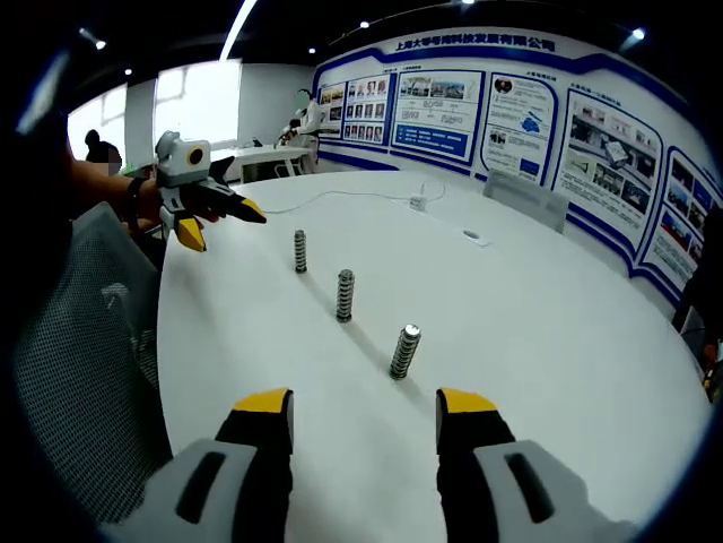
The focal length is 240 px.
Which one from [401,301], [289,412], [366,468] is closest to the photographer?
[289,412]

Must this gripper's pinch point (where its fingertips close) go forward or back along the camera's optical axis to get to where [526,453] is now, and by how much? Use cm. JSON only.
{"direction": "back", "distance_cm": 8.3}

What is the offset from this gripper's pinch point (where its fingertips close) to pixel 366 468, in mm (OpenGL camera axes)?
(-4, -70, -3)

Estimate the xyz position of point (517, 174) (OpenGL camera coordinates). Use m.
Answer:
(1.377, 0.950, -1.687)

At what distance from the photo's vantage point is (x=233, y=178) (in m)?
3.707

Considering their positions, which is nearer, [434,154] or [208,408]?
[208,408]

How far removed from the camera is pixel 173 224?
21.0 centimetres

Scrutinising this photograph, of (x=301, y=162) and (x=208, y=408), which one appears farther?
(x=301, y=162)

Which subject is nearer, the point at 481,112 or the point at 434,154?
the point at 481,112

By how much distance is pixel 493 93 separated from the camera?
147.9cm

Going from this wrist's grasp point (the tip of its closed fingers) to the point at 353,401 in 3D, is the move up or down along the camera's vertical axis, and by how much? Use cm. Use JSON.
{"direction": "down", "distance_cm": 3.6}

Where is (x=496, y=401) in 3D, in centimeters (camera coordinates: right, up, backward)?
(12.1, -11.3, -17.7)

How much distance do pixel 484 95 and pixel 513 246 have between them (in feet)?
7.000

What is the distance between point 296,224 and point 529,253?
0.534m

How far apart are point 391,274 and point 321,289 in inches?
4.05

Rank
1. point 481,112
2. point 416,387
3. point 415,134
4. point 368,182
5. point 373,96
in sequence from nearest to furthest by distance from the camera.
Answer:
point 416,387 → point 368,182 → point 481,112 → point 415,134 → point 373,96

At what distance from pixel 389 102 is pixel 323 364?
3324mm

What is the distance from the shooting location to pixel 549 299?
1.069 ft

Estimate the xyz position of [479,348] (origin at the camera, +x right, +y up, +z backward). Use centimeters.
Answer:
(12.4, -7.6, -23.1)

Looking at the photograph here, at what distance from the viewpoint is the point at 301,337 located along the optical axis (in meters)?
0.225

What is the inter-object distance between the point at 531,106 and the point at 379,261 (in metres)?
2.237

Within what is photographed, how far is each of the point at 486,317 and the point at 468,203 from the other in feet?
2.091

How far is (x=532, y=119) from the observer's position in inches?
52.06

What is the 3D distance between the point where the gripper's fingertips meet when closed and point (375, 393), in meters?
0.067

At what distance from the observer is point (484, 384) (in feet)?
0.636

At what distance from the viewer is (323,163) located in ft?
13.706

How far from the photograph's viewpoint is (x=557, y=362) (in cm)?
21.2
